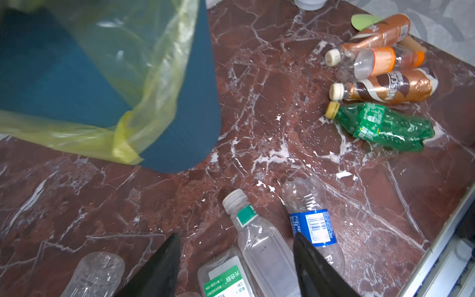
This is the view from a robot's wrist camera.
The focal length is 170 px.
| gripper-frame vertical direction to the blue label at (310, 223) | Down. |
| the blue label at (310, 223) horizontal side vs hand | Right. |
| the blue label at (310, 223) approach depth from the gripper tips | 9.8 centimeters. |
